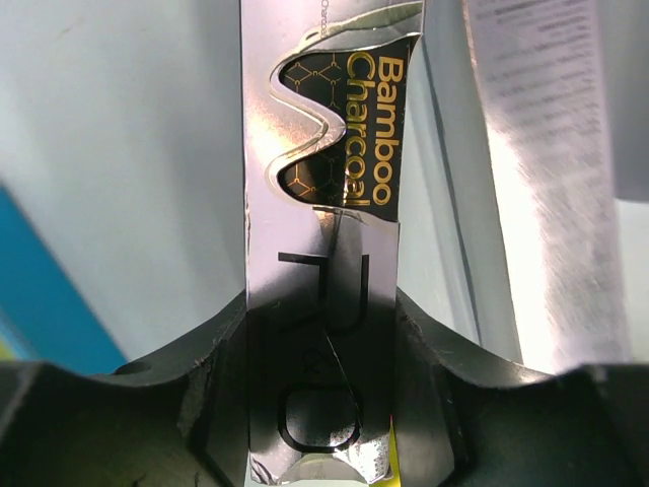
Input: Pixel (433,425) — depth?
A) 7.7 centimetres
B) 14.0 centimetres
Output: A) 7.7 centimetres
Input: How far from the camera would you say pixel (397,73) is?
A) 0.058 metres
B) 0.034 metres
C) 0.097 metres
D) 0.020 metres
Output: C) 0.097 metres
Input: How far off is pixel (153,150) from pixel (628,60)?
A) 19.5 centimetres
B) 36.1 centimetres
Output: A) 19.5 centimetres
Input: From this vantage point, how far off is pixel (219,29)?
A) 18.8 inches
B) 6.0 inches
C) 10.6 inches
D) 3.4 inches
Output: B) 6.0 inches
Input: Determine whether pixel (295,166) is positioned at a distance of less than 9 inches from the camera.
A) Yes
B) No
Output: A) Yes
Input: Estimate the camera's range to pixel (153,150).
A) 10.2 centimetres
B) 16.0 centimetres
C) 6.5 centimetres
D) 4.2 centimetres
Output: B) 16.0 centimetres
